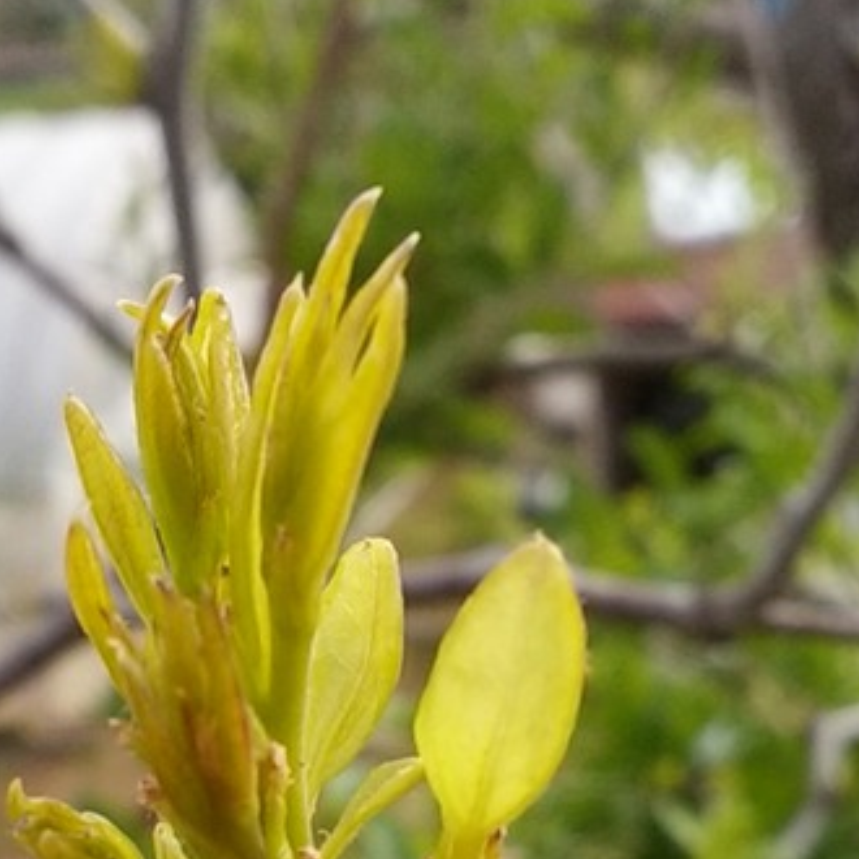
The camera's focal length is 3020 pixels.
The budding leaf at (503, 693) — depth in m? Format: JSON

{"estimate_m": 0.168}

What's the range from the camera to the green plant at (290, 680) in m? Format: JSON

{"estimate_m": 0.173}

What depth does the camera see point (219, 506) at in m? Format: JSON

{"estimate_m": 0.168}

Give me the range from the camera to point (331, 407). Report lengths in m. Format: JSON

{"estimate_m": 0.164}

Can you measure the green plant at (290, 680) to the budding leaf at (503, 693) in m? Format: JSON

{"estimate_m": 0.013}

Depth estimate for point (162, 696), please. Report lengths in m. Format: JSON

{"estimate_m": 0.163}

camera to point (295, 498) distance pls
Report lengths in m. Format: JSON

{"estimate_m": 0.166}

